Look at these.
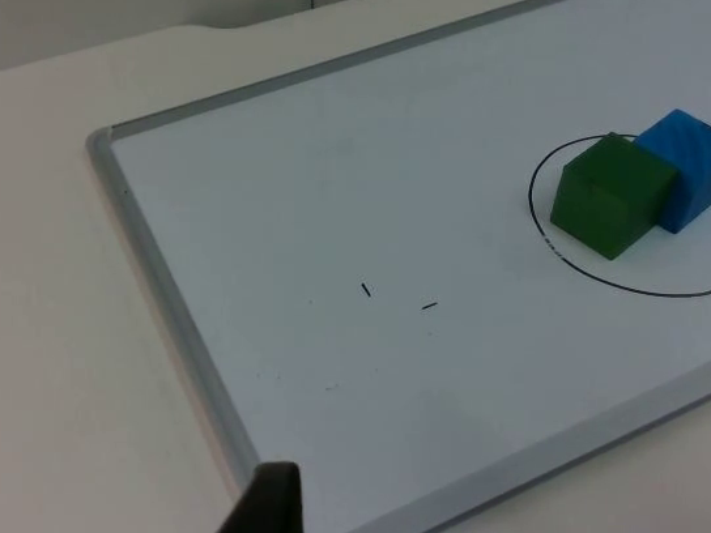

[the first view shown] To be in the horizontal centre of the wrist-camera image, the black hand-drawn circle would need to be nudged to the left.
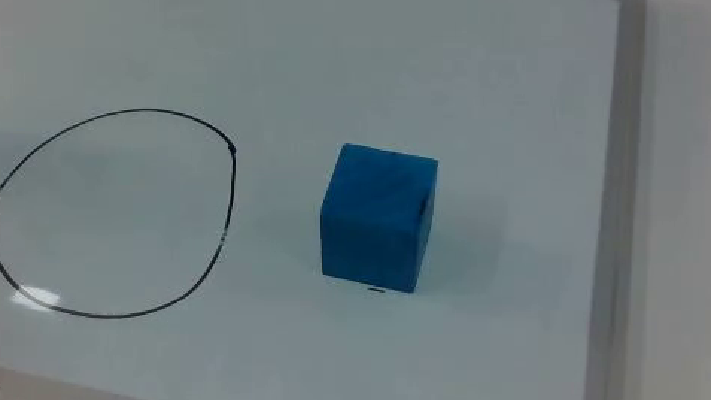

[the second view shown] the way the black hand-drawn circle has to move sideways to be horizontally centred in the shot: right.
